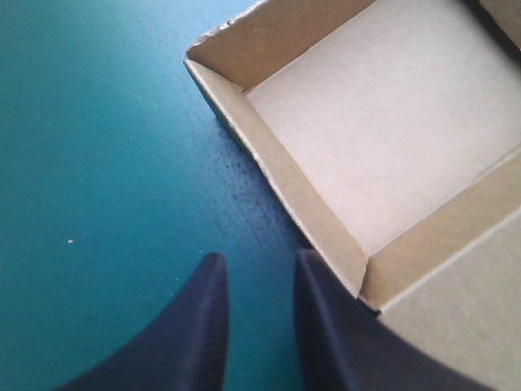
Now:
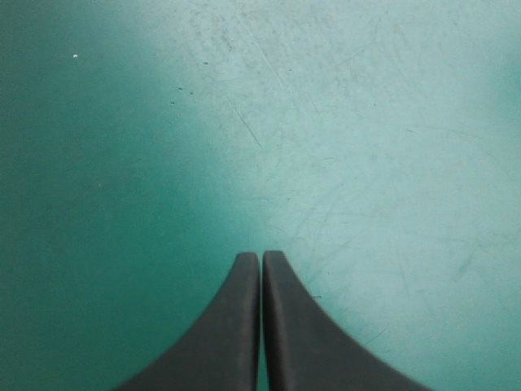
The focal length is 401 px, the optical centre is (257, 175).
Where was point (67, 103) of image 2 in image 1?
[67, 294]
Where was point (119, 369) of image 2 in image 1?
out of view
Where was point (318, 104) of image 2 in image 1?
hidden
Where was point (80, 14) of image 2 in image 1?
[70, 193]
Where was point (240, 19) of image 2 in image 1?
[231, 201]
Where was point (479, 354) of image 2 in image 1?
out of view
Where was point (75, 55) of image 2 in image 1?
[70, 240]
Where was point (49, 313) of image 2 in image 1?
out of view
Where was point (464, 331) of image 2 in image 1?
out of view
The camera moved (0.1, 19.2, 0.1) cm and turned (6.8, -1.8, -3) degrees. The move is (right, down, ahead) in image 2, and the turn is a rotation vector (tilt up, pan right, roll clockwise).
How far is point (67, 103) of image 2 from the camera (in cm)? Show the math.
Same point in image 1: (67, 294)
Lens distortion: small
Corrected for the turn = (67, 294) rotated by (-6.8, 1.8, 3) degrees = (67, 335)
Parallax in y = 335 − 103 = 232 px
Pixels from centre = 335 − 175 = 160 px
Depth = (focal length × move down − pixels from centre × move ahead) ÷ parallax = (401 × 19.2 − 160 × 0.1) ÷ 232 = (7699.2 − 16) ÷ 232 = 7683.2 ÷ 232 = 33.1 cm
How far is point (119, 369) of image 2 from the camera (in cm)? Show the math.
Same point in image 1: out of view, so can't triangulate
Depth by eye ≈ 27.2 cm
